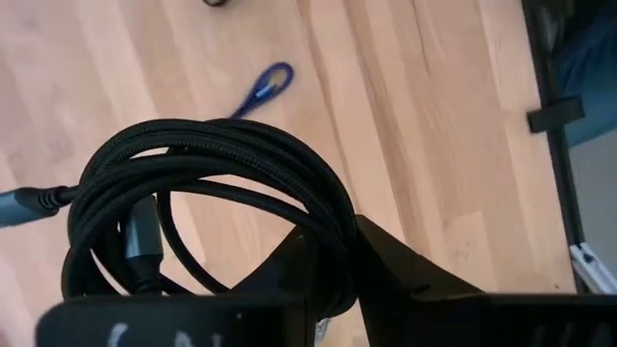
As seen in the photo, which lies farther from the camera: the black coil @ column 323, row 226 or the spot at pixel column 219, row 255? -> The spot at pixel column 219, row 255
Work out which of the spot at pixel column 397, row 224 and the spot at pixel column 389, row 295 is closer to the camera. -> The spot at pixel column 389, row 295
As seen in the photo, which lies farther from the camera: the spot at pixel column 513, row 87 or the spot at pixel column 329, row 245? -> The spot at pixel column 513, row 87
The black coil @ column 323, row 226 and the spot at pixel column 518, row 44: distance in meters? Round it. -> 0.37m
distance the spot at pixel column 397, row 224 and the spot at pixel column 389, row 295
Use meters. Round it. -> 0.31m
So how far is the spot at pixel column 513, row 87 from the spot at pixel column 329, row 245 in meters? Round it. -> 0.36m
